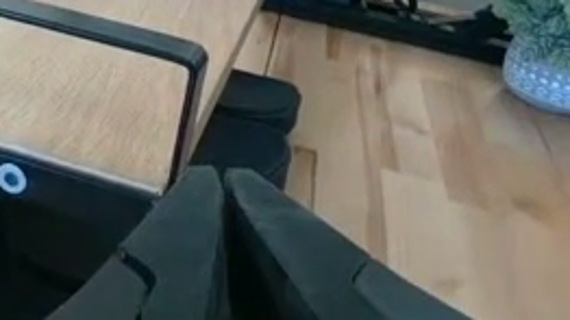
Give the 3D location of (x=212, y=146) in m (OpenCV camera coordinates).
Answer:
(-0.042, -0.008, 0.400)

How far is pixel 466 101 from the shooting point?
668 millimetres

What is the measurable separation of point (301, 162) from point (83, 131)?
13.53 inches

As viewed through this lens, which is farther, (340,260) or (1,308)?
(1,308)

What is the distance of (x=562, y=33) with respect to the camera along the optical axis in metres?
0.648

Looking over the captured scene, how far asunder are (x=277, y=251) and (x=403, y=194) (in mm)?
437

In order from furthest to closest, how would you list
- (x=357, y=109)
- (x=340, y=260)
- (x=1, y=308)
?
(x=357, y=109) > (x=1, y=308) > (x=340, y=260)

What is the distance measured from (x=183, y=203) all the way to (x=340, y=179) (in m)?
0.417

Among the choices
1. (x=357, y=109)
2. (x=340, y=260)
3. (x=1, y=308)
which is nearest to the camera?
(x=340, y=260)

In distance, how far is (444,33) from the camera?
74.8 centimetres

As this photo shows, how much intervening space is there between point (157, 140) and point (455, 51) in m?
0.620

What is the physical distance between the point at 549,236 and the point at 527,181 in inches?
2.66

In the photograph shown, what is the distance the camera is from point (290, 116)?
461 millimetres

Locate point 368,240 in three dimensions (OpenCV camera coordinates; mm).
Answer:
(48, 48, 454)

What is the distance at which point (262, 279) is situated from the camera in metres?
0.083

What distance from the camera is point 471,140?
23.70 inches

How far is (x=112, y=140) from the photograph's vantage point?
0.563 feet

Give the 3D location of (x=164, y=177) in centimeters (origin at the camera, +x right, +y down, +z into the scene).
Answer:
(-2.8, 0.4, 16.4)

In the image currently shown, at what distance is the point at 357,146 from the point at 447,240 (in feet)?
0.345

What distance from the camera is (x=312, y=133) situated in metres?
0.548

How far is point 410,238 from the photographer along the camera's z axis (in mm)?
469

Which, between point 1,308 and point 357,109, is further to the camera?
point 357,109
